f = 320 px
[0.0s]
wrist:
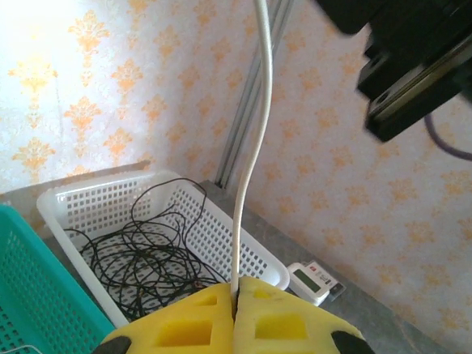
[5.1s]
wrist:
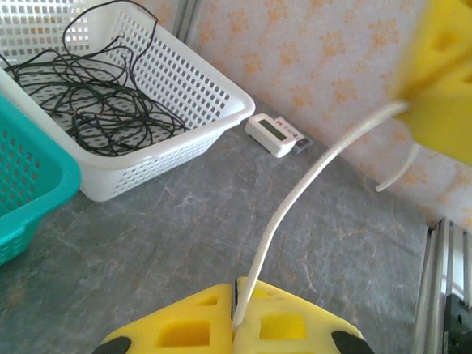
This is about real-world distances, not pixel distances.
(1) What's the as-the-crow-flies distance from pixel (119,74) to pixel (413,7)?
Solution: Close to 0.511 m.
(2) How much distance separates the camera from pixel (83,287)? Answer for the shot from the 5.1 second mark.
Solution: It's 0.292 m away.
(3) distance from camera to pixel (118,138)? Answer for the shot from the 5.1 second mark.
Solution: 0.432 m.
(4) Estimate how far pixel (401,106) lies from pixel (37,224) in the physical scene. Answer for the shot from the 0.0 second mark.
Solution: About 0.589 m, straight-line.
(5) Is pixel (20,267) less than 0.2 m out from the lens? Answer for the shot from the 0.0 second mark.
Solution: no
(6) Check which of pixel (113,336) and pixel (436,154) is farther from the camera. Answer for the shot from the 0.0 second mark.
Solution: I'd go with pixel (436,154).
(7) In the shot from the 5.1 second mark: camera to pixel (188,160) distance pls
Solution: Maybe 0.453 m.
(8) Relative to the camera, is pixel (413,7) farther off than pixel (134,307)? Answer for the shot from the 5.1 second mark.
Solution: yes
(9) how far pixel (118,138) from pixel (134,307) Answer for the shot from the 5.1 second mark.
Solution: 0.230 m
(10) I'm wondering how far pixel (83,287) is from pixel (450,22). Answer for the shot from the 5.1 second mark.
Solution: 0.321 m or so.
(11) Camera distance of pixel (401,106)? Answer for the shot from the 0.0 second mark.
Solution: The camera is 0.111 m from pixel (401,106).
